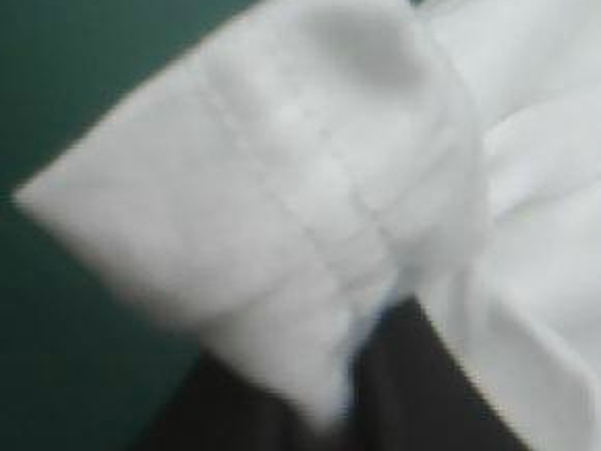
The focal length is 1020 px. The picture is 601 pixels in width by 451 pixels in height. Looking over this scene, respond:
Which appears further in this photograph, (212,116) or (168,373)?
(168,373)

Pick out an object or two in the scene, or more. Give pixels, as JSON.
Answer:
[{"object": "stitched hem", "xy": [270, 176]}]

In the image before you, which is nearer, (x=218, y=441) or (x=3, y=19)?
(x=218, y=441)

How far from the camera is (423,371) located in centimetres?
9.4

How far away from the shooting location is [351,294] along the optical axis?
0.103 metres

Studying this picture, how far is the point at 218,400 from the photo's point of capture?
0.294ft

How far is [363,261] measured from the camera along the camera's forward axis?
0.340 feet

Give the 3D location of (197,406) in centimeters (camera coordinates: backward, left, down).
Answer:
(-8.9, 0.9, 1.5)

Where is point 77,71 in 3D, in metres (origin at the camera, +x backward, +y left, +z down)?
(-0.333, 0.073, -0.050)

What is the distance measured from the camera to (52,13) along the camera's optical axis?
335mm

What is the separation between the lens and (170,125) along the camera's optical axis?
0.096 m

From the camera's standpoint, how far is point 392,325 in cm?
10.2

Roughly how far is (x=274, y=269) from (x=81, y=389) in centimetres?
23.8

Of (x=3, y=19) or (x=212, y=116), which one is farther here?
(x=3, y=19)

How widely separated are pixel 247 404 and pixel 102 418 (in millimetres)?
243

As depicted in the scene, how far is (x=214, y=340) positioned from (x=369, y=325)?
1.5cm

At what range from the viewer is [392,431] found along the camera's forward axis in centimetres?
8.5
